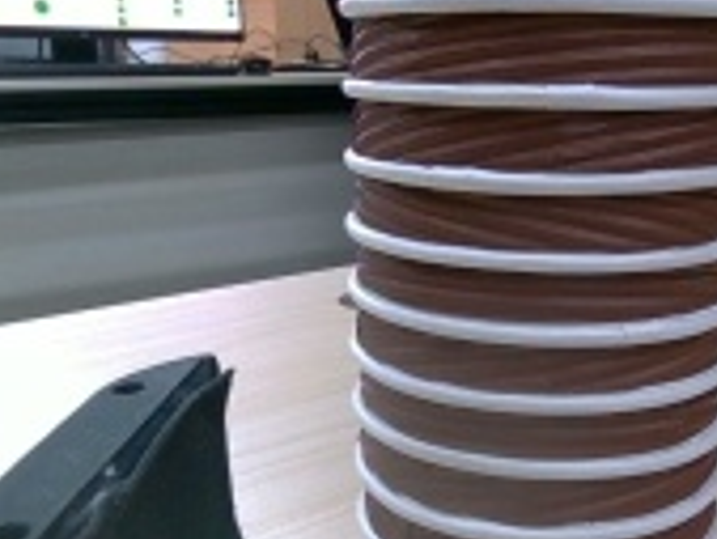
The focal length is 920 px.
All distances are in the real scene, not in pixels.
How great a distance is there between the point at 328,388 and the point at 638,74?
25.6cm

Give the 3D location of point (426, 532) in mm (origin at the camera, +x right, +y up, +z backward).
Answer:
(14, -56, -191)

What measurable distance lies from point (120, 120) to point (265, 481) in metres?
1.245

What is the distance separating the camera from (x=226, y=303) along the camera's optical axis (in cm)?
53.5

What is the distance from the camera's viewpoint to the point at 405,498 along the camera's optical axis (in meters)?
0.192

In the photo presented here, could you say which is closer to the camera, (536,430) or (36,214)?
(536,430)

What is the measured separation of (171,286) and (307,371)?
3.922 ft

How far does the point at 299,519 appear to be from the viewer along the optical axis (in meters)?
0.282

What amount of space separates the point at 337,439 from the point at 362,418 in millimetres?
141

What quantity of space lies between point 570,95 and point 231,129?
57.58 inches

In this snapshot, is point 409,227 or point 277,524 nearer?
point 409,227

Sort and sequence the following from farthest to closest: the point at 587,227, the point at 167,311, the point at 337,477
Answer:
the point at 167,311, the point at 337,477, the point at 587,227

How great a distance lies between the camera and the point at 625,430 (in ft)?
0.572

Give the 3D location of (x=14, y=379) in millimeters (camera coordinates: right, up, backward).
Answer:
(-147, -49, -420)

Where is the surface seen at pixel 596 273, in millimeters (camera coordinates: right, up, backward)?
(43, -1, -164)

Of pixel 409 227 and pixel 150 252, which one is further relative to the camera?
pixel 150 252

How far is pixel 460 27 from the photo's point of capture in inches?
6.44

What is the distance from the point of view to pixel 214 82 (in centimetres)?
147.9

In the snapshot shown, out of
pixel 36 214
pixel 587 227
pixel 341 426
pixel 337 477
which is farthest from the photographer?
pixel 36 214

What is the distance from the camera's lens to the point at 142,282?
1554mm

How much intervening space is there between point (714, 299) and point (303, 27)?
1939mm

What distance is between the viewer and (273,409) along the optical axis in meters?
0.373

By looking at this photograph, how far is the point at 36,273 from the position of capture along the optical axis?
4.816 ft
